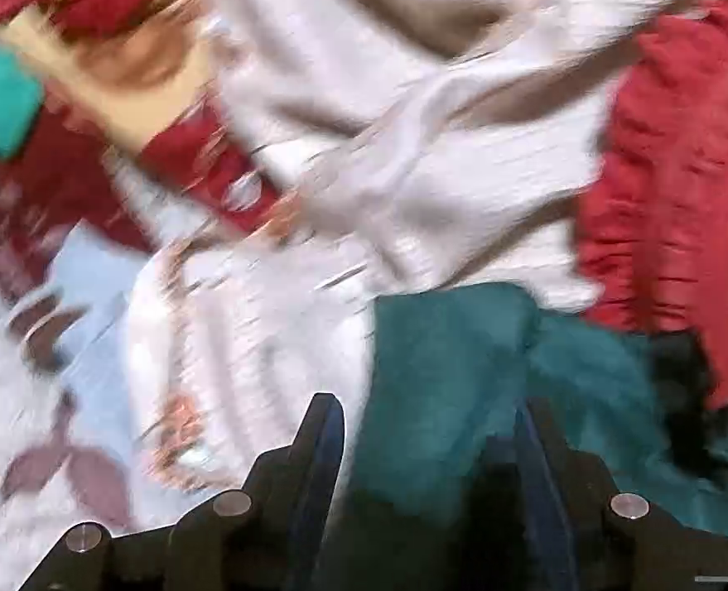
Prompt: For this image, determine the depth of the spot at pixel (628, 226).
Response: 273 millimetres

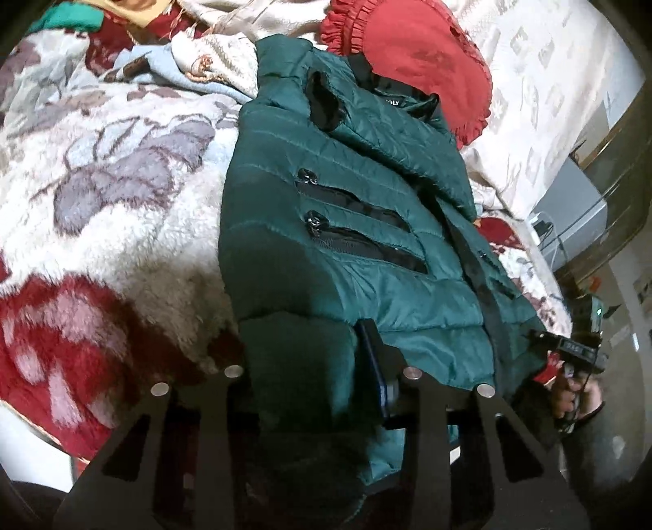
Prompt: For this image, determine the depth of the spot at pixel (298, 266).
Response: 104 millimetres

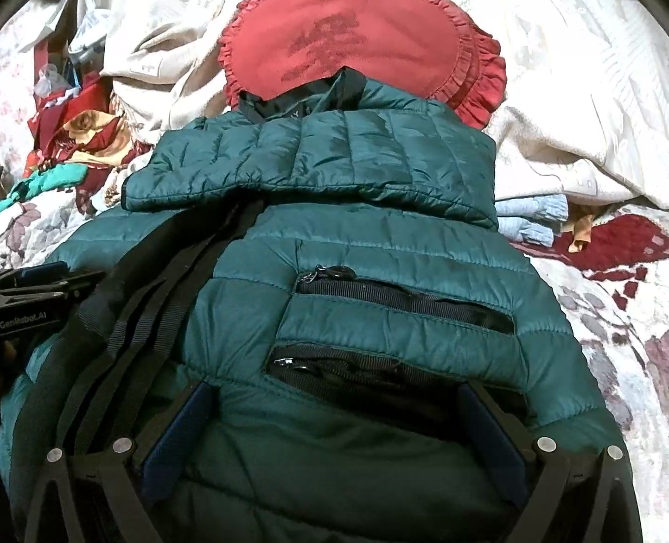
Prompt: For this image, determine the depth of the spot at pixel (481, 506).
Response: 54 millimetres

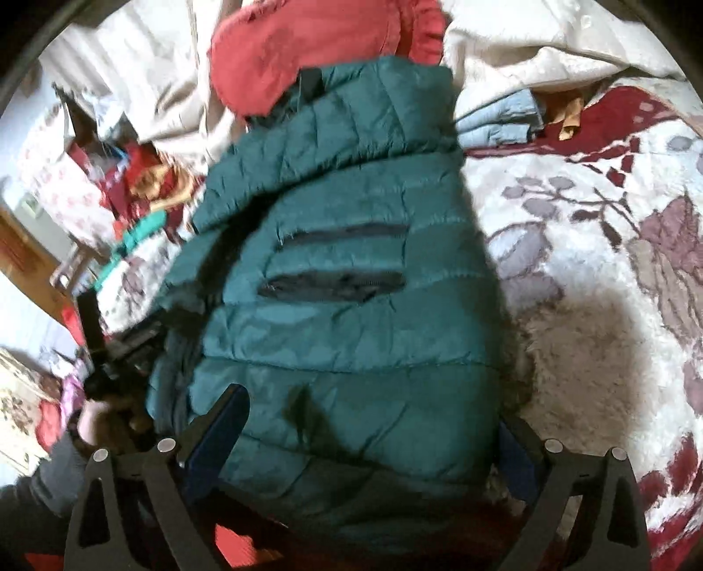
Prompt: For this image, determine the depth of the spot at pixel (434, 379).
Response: 103 millimetres

